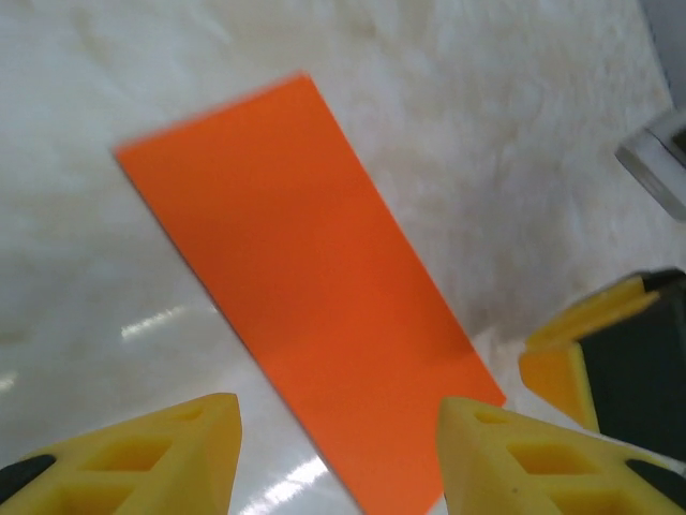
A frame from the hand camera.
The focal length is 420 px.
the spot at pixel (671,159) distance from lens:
5.9 in
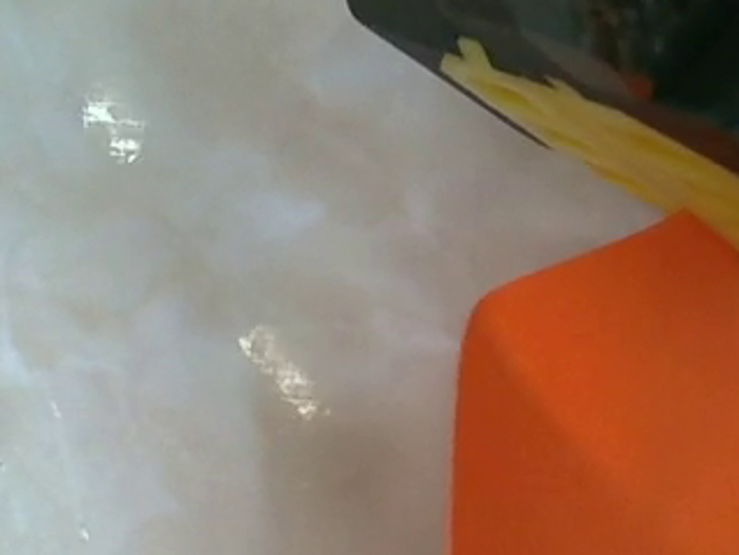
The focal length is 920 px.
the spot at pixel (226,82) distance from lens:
6.2 in
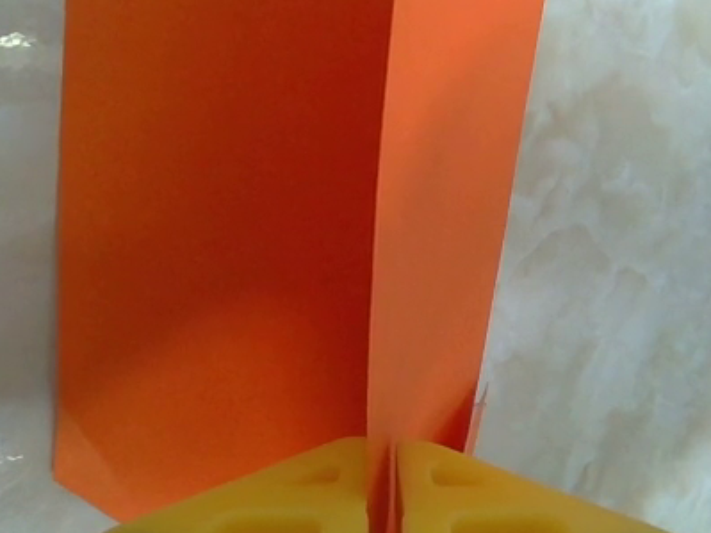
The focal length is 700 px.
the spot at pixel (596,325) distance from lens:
7.8 in
